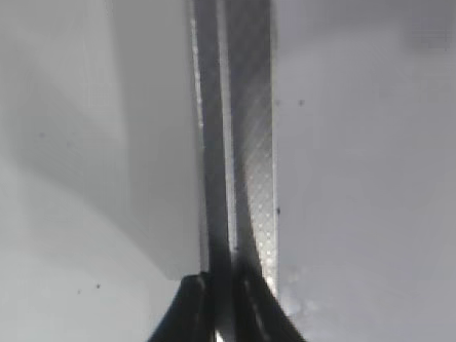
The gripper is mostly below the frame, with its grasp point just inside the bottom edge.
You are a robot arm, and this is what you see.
Starting from the current fingertip position, how should the arm move in the gripper frame to reach the frame rail at (245,117)? Use centimetres. A rough figure will do.
Answer:
0 cm right, 5 cm up and 1 cm forward
